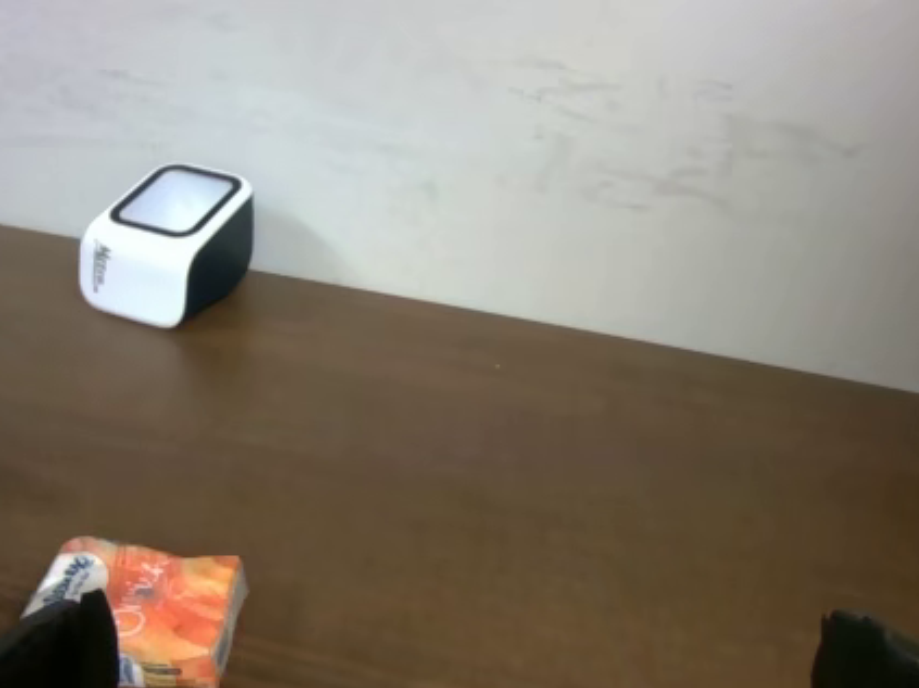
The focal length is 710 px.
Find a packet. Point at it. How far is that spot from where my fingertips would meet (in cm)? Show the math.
Where the fingertips would meet: pixel (446, 646), depth ≈ 9.5 cm
Packet: pixel (177, 595), depth ≈ 27.6 cm
Ahead = object depth - fingertip depth = 27.6 - 9.5 = 18.1 cm
Right of the fingertips ≈ -10.6 cm
Down from the fingertips ≈ 4.7 cm
Total distance = √(ahead² + right² + down²) = √(18.1² + (-10.6)² + 4.7²) = 21.5 cm
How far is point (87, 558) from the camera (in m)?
0.28
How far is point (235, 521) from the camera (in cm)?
35.5
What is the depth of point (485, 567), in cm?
35.1
